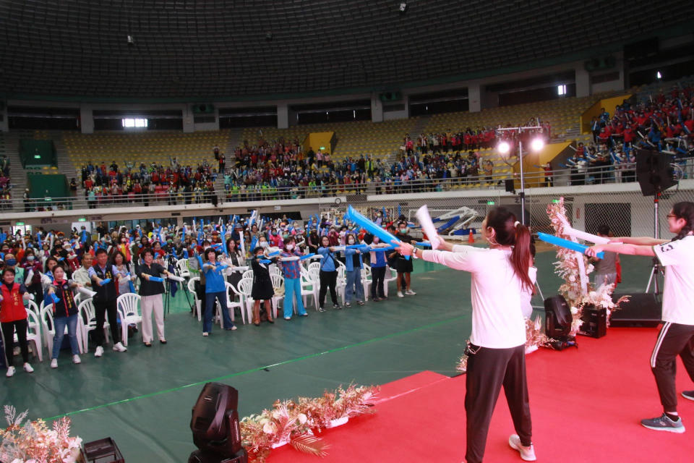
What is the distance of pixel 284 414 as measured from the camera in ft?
11.5

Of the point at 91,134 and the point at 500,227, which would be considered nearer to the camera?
the point at 500,227

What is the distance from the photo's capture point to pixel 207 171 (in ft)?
87.8

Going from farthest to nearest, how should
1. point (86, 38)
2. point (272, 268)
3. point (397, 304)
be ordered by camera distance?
point (86, 38), point (272, 268), point (397, 304)

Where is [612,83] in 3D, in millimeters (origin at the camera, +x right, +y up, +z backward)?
(14150, 7874, -24188)

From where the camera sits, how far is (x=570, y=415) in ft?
12.4

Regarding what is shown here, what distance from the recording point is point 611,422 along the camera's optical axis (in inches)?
143

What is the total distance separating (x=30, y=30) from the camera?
21000 mm

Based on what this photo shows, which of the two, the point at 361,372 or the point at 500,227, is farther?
the point at 361,372

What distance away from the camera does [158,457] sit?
12.3 ft

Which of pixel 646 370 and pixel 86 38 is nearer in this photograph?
pixel 646 370

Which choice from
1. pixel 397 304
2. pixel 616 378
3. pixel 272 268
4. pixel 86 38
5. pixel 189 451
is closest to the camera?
pixel 189 451

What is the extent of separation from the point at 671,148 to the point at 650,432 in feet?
50.2

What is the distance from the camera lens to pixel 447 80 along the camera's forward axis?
29297 millimetres

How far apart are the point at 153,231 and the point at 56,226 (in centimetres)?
707

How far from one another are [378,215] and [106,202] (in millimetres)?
14602

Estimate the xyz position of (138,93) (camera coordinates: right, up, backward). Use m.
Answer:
(-13.43, 8.87, -29.25)

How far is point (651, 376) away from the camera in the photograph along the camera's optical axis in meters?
4.52

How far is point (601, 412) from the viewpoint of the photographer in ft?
12.5

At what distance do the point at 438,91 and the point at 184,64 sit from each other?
16.0 meters

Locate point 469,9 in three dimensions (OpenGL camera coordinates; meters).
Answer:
(5.77, 10.47, -21.39)

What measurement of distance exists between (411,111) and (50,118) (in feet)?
78.0

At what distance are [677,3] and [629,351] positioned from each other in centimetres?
2072
